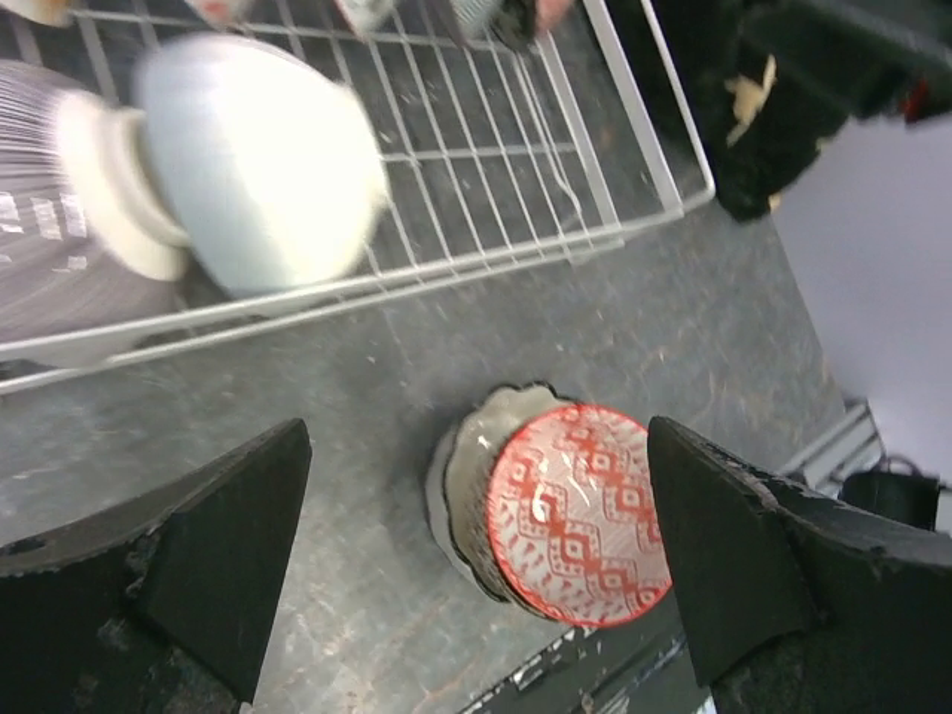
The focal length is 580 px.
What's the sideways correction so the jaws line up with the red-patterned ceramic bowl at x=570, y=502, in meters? right 0.056 metres
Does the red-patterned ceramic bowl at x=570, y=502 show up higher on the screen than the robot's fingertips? no
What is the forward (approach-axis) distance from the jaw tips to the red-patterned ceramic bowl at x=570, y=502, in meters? around 0.080 metres
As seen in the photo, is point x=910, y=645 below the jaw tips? yes
